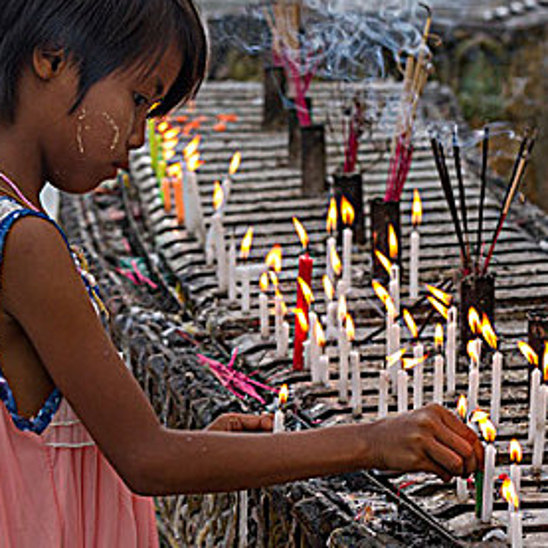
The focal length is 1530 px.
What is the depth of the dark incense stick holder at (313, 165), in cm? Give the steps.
Edges: (313, 123), (313, 198)
True size ≈ 22.0 cm
Size in pixels = 198 - 123 = 75 px
Distance = focal length * true size / size in pixels = 1530 * 22.0 / 75 = 448.8 cm
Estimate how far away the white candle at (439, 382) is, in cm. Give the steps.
Edges: (439, 354), (437, 403)
True size ≈ 9.6 cm
Size in pixels = sqrt((439 - 437)^2 + (403 - 354)^2) = 49 px
Distance = focal length * true size / size in pixels = 1530 * 9.6 / 49 = 299.8 cm
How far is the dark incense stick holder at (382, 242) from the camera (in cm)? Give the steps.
Edges: (383, 199), (385, 285)
True size ≈ 21.3 cm
Size in pixels = sqrt((385 - 383)^2 + (285 - 199)^2) = 86 px
Distance = focal length * true size / size in pixels = 1530 * 21.3 / 86 = 378.9 cm
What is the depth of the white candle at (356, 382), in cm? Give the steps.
Edges: (356, 349), (356, 416)
True size ≈ 13.3 cm
Size in pixels = 416 - 349 = 67 px
Distance = focal length * true size / size in pixels = 1530 * 13.3 / 67 = 303.7 cm
